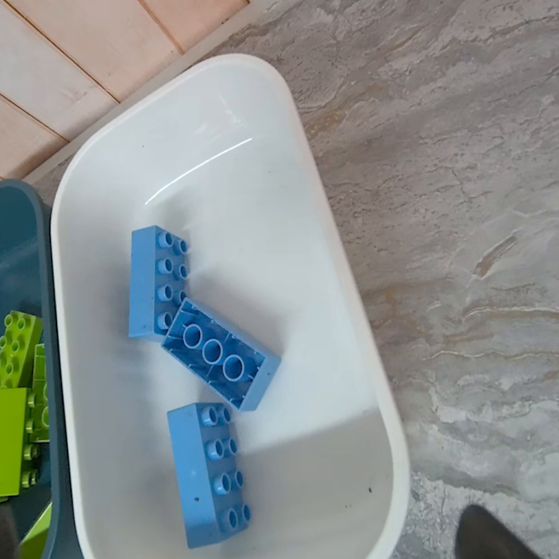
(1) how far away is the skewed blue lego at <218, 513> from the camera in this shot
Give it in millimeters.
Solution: 231 millimeters
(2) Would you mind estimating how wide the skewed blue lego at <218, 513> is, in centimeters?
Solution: 3.2 centimeters
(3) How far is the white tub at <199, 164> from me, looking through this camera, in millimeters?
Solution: 315 millimeters
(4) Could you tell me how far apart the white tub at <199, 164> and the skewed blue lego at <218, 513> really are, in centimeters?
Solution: 20.1 centimeters
